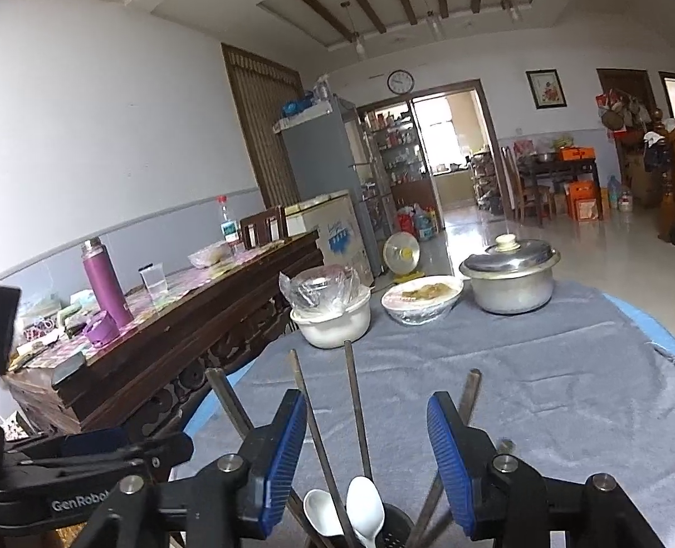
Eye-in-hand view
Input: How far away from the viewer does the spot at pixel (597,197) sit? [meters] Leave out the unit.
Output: 3.196
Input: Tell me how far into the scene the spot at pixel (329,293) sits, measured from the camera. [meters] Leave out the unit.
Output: 0.685
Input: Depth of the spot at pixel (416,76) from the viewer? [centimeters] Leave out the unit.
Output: 413.4
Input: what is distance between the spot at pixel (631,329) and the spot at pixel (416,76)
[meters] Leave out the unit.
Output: 4.734
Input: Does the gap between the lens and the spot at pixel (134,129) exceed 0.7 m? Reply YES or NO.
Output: YES
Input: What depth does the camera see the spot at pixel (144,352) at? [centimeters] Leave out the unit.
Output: 53.6
